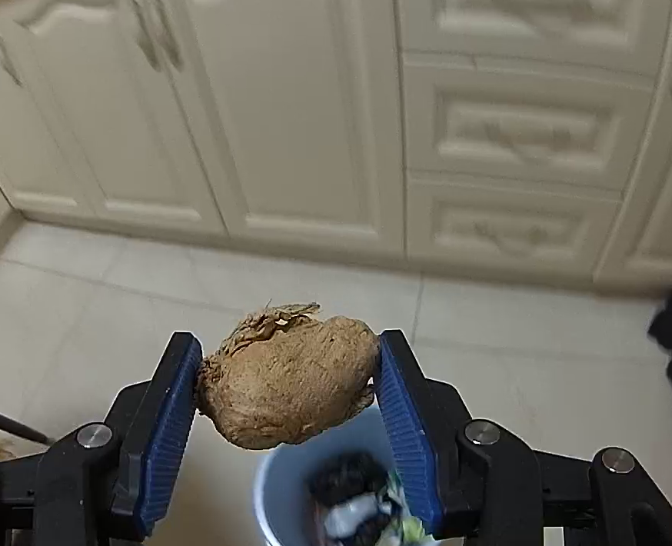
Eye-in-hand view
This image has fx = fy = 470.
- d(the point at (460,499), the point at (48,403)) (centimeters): 110
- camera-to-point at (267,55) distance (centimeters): 69
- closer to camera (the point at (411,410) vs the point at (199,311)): point at (411,410)
